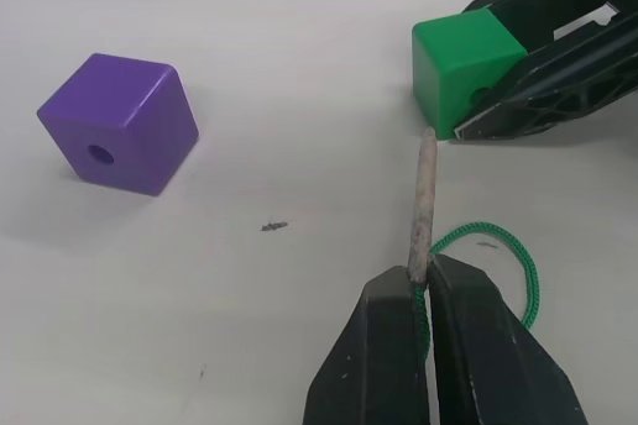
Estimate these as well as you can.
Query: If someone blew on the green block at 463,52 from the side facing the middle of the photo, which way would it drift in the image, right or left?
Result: Right
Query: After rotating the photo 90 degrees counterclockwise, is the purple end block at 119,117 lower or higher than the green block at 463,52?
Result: Lower
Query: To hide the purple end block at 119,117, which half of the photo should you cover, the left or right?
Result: Left
